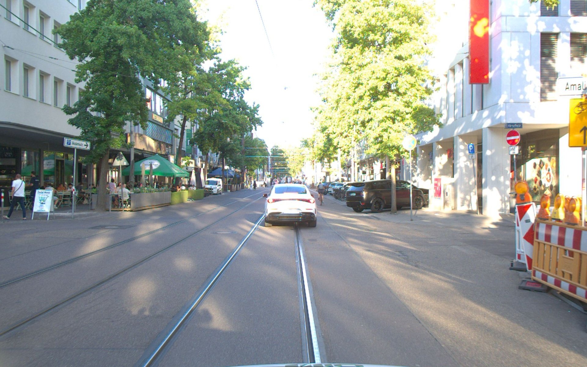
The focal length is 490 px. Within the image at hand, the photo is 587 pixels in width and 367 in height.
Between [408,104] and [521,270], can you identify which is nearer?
[521,270]

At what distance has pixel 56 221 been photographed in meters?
19.8

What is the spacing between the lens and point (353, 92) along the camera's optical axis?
26543 mm

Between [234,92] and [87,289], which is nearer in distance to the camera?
[87,289]

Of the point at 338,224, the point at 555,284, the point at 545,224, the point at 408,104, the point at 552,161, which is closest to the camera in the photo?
the point at 555,284

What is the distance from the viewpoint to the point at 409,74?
25951 millimetres

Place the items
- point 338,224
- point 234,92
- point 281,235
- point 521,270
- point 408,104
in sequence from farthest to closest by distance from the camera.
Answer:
point 234,92, point 408,104, point 338,224, point 281,235, point 521,270

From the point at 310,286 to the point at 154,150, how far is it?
36419 millimetres

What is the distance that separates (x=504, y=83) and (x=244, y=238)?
43.9 feet

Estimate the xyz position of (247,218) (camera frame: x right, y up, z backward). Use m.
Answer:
(-2.14, -1.56, -20.97)

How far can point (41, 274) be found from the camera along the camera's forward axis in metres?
8.50

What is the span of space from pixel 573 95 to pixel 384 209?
22516 mm

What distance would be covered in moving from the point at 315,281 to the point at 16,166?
25.3m

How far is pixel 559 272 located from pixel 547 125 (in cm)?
1683

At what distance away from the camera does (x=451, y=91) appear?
90.7 feet

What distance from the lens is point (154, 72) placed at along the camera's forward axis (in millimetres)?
24622

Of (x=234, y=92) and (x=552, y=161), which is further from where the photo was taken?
(x=234, y=92)

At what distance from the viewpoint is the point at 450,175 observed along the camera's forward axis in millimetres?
30180

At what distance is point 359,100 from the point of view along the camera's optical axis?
26.6 metres

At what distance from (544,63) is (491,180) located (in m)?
5.24

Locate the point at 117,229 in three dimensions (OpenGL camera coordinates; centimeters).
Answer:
(-603, -155, -1646)

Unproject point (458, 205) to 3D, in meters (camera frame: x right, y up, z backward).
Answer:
(8.52, -1.28, -26.25)

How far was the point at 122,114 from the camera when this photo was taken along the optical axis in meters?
24.7
